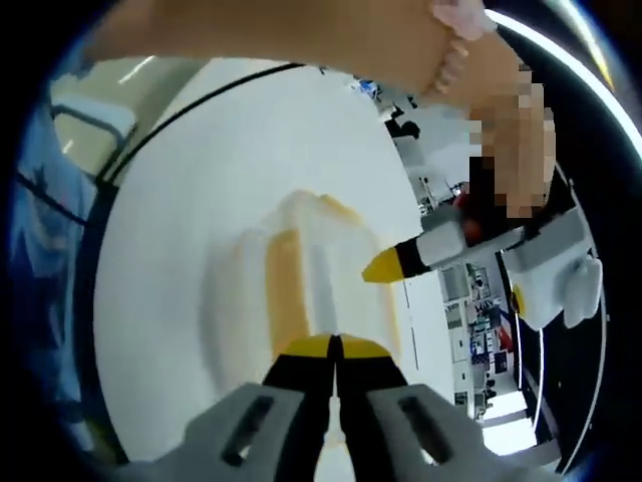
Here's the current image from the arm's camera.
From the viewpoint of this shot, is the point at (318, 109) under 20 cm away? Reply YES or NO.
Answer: NO
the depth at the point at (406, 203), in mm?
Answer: It's 900 mm away.
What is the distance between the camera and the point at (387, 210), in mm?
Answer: 597 mm or so.
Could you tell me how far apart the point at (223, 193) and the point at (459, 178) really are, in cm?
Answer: Around 371 cm.
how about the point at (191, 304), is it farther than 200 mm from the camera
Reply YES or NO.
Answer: NO
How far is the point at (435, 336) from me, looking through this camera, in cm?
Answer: About 64 cm from the camera.
